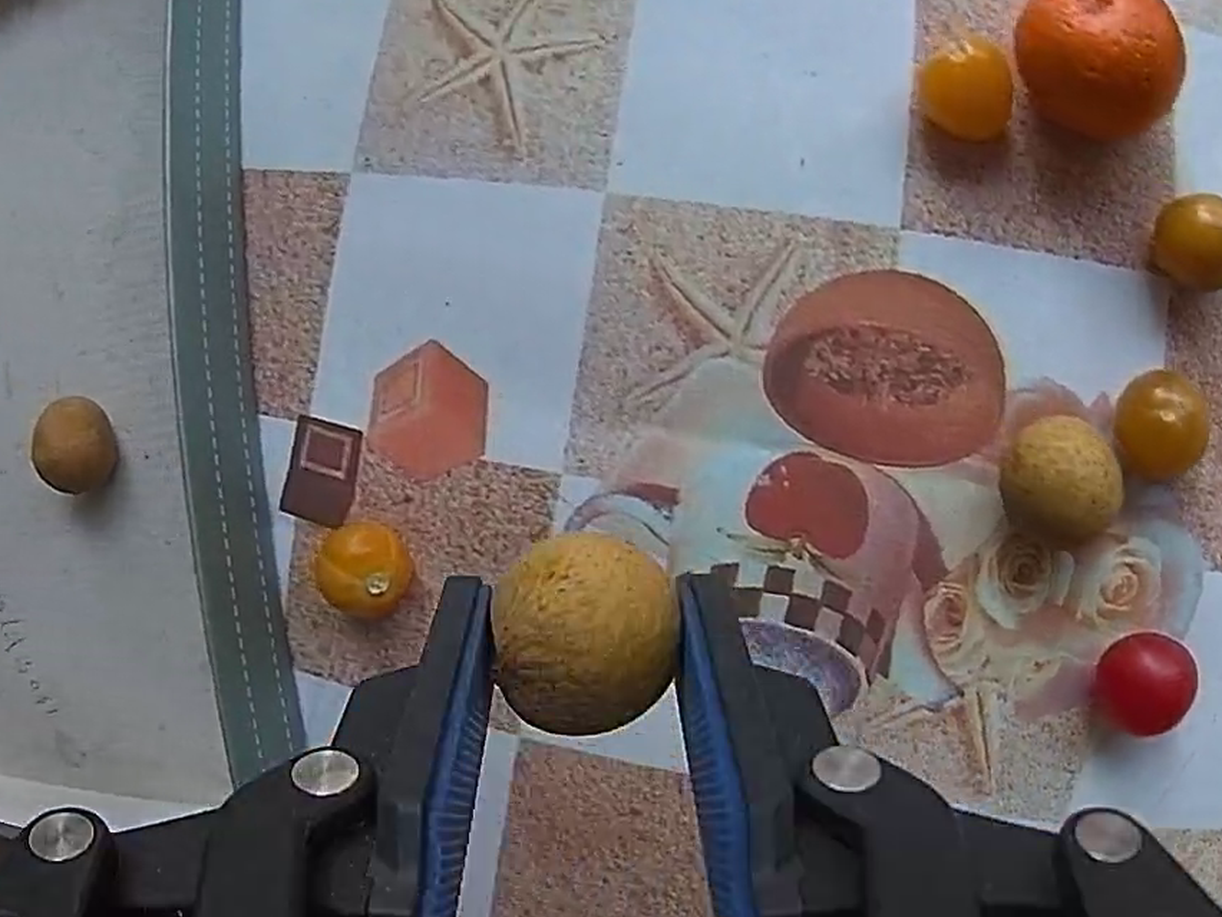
A rangefinder aimed at the small yellow fruit near (362,566) accidentally measured the tan round fruit near (585,633) instead. Is the resulting reading for the small yellow fruit near (362,566) too low or too high? too low
A point further along the ray from the small yellow fruit near (362,566) past the red tomato near (1146,683) lies on which side of the red tomato near (1146,683), left or right? right
If the red tomato near (1146,683) and the small yellow fruit near (362,566) were packed in a box in reverse order from how the photo shows them, which side would the small yellow fruit near (362,566) be on, left or right? right
